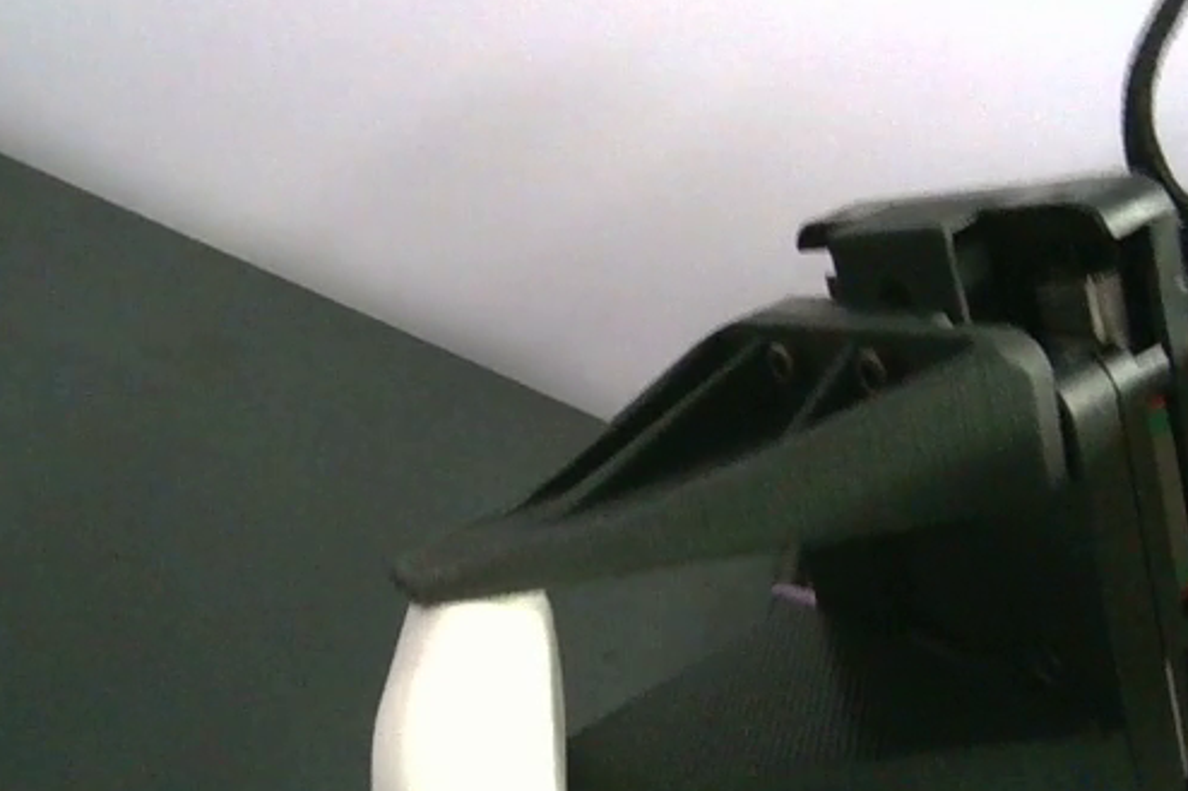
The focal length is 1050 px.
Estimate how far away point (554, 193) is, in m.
0.662
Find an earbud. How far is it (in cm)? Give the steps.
Position in the image: (472, 744)
Edges: (370, 769), (562, 764)
Span in the image = sqrt((562 - 370)**2 + (769 - 764)**2) = 192 px
True span ~ 2.6 cm
Distance = focal length * true span / span in the image = 1050 * 2.6 / 192 = 14.2 cm
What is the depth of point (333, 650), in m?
0.499
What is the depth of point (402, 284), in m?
0.729
